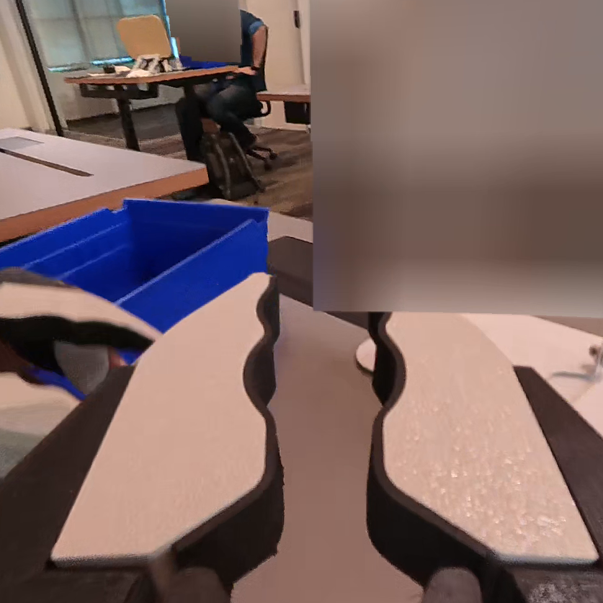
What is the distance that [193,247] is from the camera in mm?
614

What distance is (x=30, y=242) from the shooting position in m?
0.53

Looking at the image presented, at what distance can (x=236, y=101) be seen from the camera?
3776 mm

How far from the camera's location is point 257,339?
0.10m

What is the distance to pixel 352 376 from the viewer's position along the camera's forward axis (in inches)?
17.13

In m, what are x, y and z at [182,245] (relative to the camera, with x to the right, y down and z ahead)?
(-0.144, -0.069, 0.622)

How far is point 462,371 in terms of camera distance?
9.2 centimetres

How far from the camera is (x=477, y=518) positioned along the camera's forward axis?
65 millimetres

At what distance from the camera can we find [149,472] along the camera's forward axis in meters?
0.07

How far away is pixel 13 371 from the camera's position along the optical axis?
0.27 m
